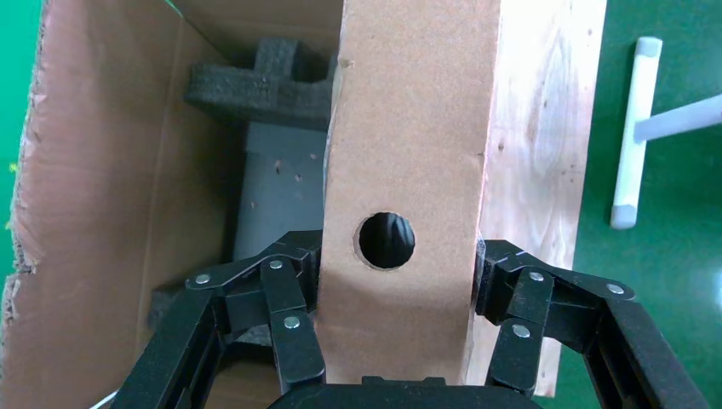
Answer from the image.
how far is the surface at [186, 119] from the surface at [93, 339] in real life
23.6cm

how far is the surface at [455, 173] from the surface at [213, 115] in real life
40.6cm

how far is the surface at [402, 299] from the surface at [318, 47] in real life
38.1cm

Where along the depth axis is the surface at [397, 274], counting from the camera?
12.1cm

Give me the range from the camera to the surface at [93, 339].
31.9cm

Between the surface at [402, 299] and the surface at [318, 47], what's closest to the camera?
The surface at [402, 299]

